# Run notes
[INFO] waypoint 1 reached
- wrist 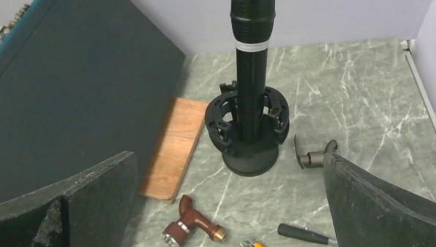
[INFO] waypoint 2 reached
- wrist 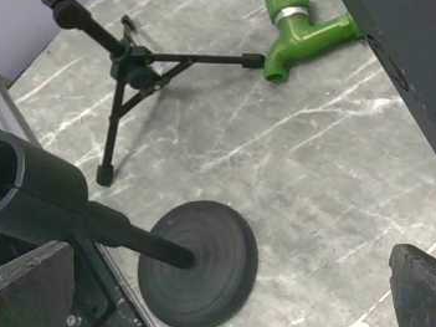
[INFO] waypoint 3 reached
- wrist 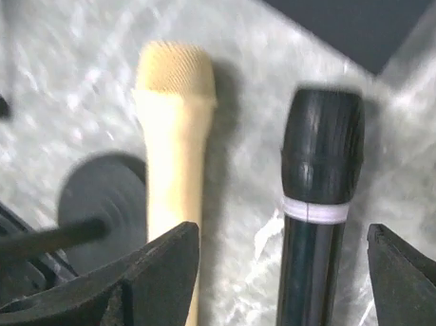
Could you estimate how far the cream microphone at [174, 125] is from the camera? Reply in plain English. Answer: Looks like 25.4 centimeters.
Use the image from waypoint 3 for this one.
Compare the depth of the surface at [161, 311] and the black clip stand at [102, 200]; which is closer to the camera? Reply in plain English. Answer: The nearer one is the surface at [161, 311].
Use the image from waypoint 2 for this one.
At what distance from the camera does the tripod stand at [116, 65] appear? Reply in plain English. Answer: Somewhere near 50.2 centimeters.
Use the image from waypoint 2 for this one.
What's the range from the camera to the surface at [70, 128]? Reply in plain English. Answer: The camera is 60.3 centimeters from the surface at [70, 128].
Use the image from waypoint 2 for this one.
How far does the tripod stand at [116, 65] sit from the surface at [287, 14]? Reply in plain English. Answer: Close to 16.1 centimeters.
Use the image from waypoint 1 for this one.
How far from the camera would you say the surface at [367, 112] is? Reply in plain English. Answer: About 61.3 centimeters.
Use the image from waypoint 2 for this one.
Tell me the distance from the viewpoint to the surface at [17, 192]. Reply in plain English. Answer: That's 23.3 centimeters.
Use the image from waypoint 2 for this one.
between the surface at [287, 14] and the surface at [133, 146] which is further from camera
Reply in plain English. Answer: The surface at [133, 146] is deeper.
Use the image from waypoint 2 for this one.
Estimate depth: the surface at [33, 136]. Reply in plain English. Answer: Somewhere near 63.0 centimeters.
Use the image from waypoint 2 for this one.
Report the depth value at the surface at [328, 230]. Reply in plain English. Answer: I'd estimate 41.2 centimeters.
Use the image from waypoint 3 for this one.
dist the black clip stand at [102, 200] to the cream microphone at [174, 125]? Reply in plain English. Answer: I get 10.5 centimeters.
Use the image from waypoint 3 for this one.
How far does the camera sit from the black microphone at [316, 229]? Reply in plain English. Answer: It's roughly 21.1 centimeters from the lens.
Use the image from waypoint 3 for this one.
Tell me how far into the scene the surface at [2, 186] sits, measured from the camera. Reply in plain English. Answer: 41.8 centimeters, roughly.
